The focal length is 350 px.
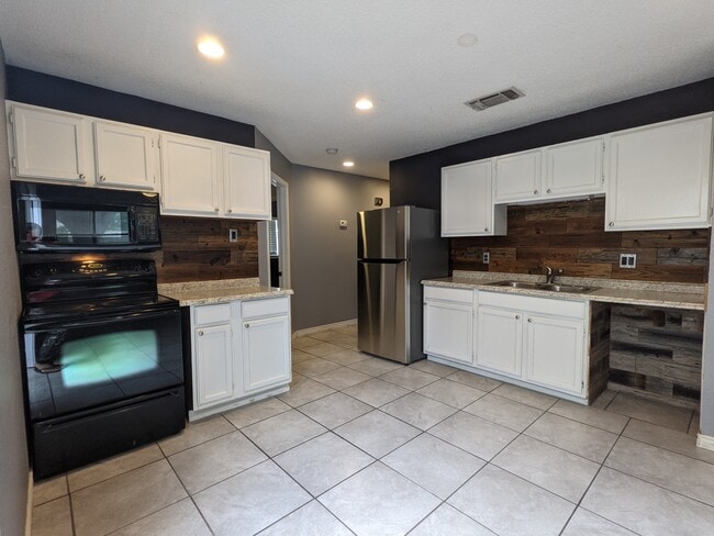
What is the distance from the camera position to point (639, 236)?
9.29 ft

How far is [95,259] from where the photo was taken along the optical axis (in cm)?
237

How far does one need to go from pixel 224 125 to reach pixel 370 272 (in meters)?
2.07

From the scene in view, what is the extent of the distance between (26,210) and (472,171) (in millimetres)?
3544

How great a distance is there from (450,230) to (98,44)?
3.22 meters

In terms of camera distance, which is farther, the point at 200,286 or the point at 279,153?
the point at 279,153

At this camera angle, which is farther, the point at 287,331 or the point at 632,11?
the point at 287,331

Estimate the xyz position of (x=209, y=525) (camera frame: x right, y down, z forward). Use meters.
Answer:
(-0.68, 1.18, 1.60)

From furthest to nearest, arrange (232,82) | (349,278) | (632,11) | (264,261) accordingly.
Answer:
1. (349,278)
2. (264,261)
3. (232,82)
4. (632,11)

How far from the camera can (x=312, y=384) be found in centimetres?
321

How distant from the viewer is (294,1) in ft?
5.46

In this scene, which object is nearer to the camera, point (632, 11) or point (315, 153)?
point (632, 11)

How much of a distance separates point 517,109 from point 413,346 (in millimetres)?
2473

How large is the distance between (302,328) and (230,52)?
356 centimetres

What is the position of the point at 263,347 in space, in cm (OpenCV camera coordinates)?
(-76, 64, 281)

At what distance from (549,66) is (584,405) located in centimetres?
251

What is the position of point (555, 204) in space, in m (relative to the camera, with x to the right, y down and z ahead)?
(1.88, -0.60, 3.31)

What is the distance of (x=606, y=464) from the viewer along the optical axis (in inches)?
79.4

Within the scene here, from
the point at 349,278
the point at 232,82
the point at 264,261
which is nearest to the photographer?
the point at 232,82

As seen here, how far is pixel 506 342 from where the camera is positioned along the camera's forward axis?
3143 millimetres

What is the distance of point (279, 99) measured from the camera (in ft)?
8.96

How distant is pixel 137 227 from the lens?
2.40 meters

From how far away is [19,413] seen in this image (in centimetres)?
166
